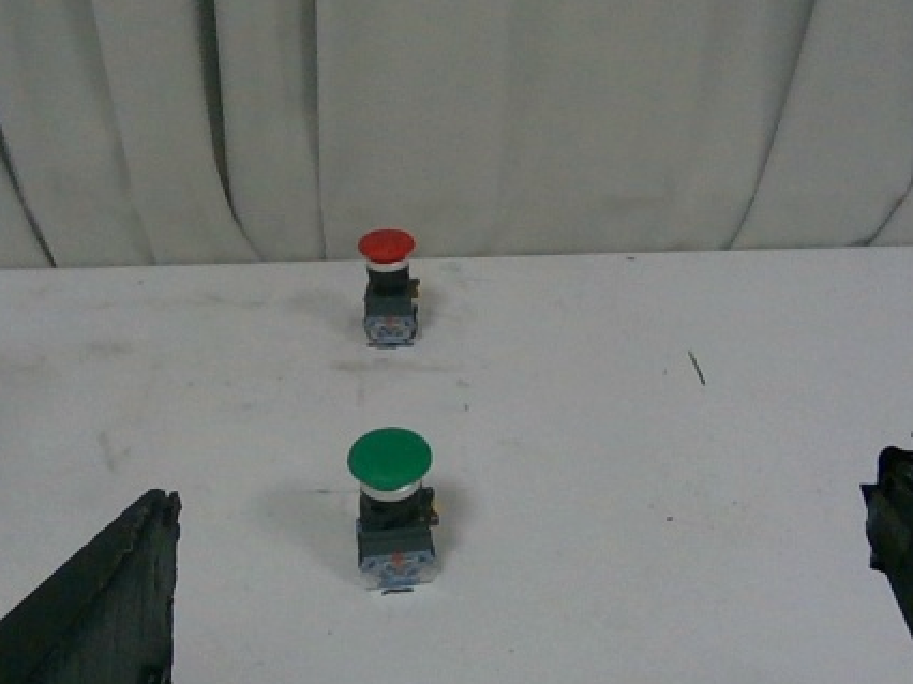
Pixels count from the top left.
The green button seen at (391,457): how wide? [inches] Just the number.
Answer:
1.4
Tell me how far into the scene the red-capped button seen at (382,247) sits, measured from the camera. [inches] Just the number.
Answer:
22.4
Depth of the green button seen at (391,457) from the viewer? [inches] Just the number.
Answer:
14.9
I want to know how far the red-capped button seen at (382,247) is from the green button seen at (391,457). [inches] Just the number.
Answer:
8.5
